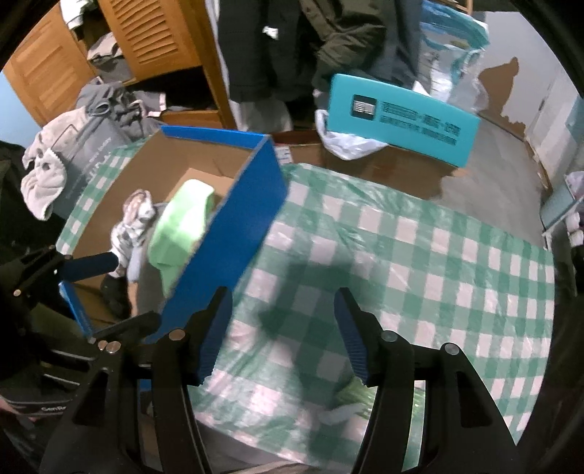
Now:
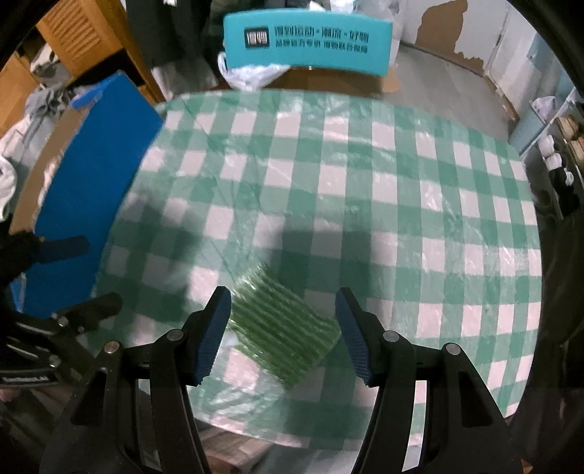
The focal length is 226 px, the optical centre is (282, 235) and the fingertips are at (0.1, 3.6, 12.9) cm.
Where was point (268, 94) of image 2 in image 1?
[392, 195]
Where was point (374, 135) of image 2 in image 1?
[464, 249]
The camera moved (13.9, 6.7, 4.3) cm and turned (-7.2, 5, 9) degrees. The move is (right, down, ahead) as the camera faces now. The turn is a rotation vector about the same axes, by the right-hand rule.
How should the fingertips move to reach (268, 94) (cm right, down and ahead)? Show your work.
In image 1: (392, 195)
Lens distortion: too large to triangulate
Depth ≈ 25.7 cm
Right of the camera ≈ -1.8 cm
Down from the camera ≈ -18.8 cm
From the fingertips = (right, down, depth) - fingertips = (-1.8, -18.8, 25.7) - (0.1, 3.6, 12.9) = (-1.9, -22.4, 12.8) cm
Would closing now pinch that exact spot? no
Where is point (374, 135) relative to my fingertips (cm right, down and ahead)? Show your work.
In image 1: (464, 249)
Lens distortion: too large to triangulate
Depth ≈ 23.7 cm
Right of the camera ≈ 11.1 cm
Down from the camera ≈ -12.1 cm
From the fingertips = (right, down, depth) - fingertips = (11.1, -12.1, 23.7) - (0.1, 3.6, 12.9) = (11.0, -15.7, 10.8) cm
Would closing now pinch that exact spot? no
